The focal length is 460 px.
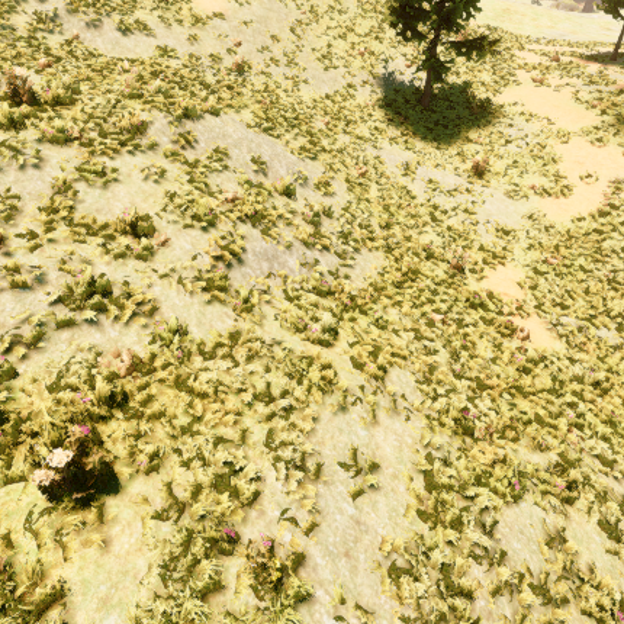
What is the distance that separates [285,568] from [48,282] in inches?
209

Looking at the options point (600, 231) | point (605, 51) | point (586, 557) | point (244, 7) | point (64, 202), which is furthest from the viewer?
point (605, 51)

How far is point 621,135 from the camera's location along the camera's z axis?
58.3 feet

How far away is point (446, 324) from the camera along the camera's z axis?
38.2 ft

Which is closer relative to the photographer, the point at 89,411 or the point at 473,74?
the point at 89,411

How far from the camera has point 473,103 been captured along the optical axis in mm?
20294

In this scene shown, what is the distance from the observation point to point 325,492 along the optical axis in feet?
21.0

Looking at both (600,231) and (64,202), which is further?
(600,231)

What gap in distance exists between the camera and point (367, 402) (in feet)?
25.9

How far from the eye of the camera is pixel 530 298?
13.8 m

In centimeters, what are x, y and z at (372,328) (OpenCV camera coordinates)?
(125, 29, 990)

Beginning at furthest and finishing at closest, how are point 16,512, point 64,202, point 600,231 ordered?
point 600,231 → point 64,202 → point 16,512

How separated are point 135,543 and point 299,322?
4.66 m

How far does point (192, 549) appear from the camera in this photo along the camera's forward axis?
16.8 feet

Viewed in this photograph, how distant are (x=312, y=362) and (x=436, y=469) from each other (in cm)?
249

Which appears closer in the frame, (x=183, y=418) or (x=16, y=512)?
(x=16, y=512)

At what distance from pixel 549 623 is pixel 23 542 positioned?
641cm

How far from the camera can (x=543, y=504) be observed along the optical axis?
26.2 feet

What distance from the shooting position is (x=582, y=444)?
32.6 ft

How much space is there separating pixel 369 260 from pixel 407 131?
393 inches

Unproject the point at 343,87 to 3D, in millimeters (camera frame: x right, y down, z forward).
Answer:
(1428, -10409, 20444)

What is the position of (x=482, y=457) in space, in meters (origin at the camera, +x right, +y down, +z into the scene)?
(2.81, 2.36, 8.10)

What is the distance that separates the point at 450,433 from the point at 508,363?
390cm
